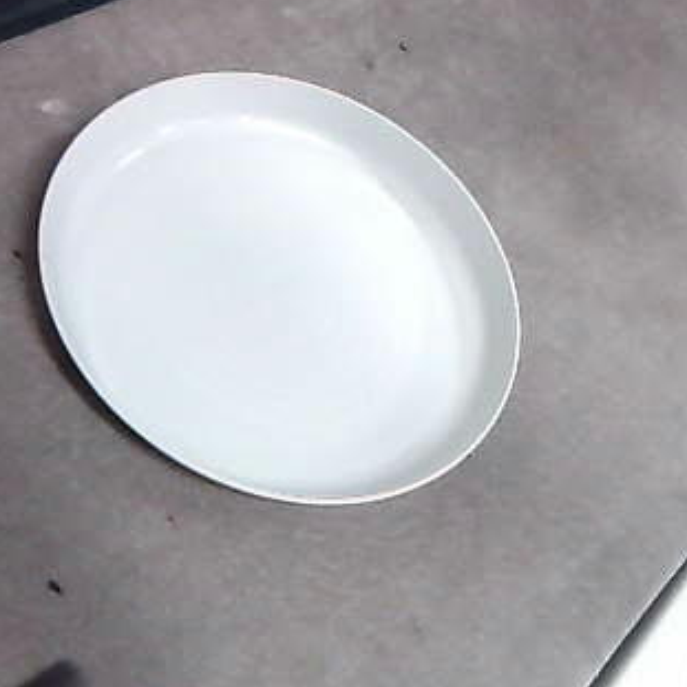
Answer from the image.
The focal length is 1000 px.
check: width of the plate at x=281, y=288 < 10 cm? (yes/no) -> No.
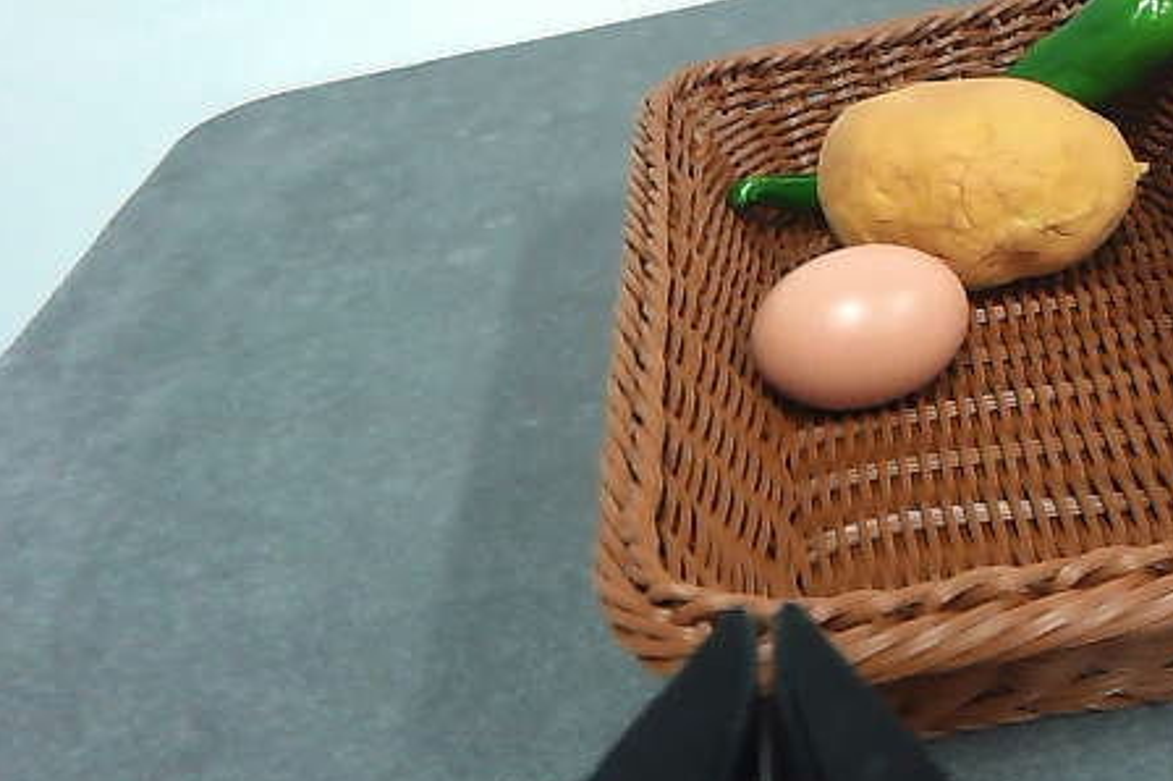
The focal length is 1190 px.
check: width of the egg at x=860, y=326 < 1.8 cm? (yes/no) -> No.
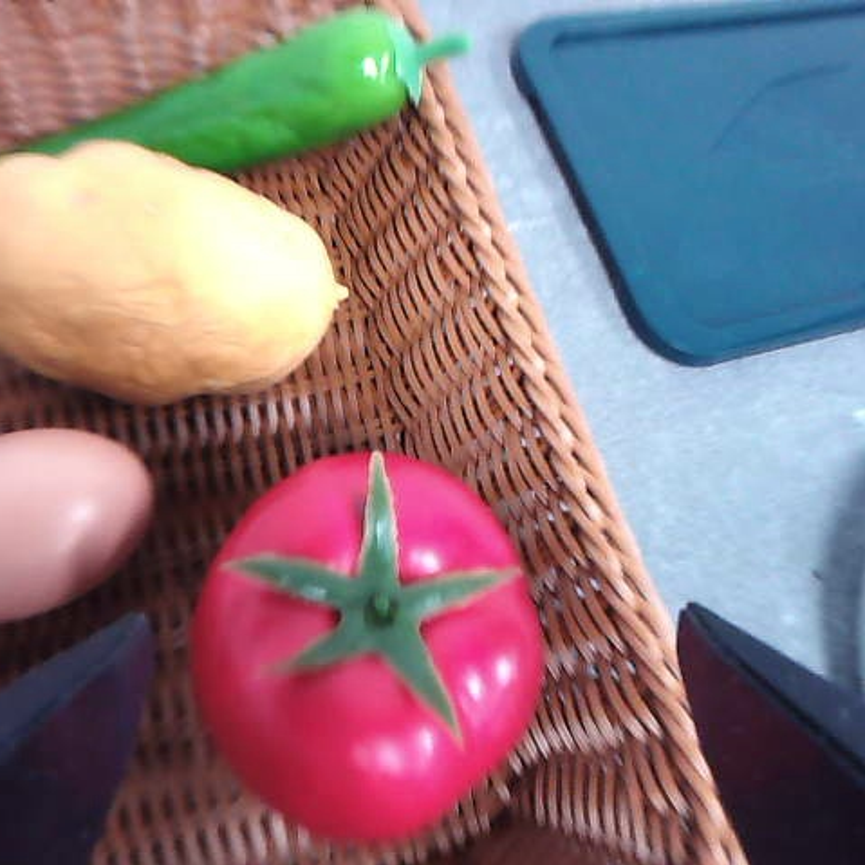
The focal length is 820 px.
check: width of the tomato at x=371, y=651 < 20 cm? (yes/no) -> Yes.
